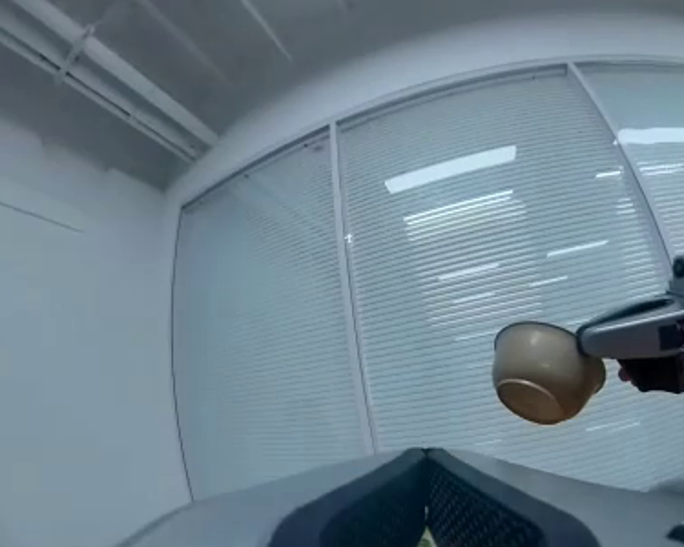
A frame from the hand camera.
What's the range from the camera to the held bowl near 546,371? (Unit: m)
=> 0.157 metres
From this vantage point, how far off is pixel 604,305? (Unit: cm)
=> 58.0 centimetres
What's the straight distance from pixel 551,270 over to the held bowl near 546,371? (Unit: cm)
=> 73.2 centimetres
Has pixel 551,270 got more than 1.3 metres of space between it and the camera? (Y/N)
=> N
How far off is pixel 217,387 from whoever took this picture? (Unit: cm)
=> 121.9 centimetres
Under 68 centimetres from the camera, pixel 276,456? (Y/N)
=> N
